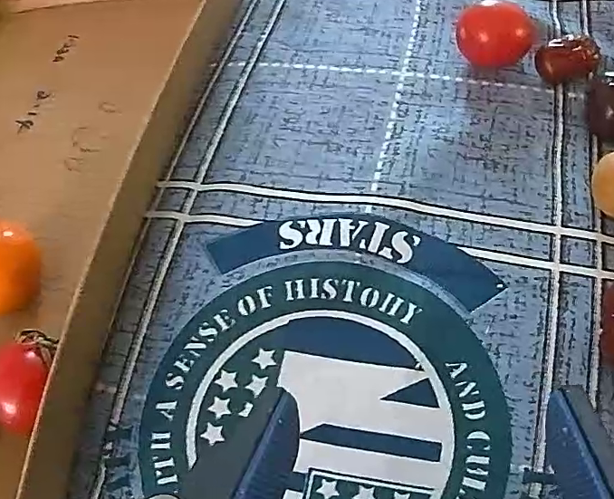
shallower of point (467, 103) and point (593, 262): point (593, 262)
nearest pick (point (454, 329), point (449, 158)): point (454, 329)
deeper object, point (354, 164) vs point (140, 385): point (354, 164)
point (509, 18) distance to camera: 21.0 cm
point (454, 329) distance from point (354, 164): 7.7 cm
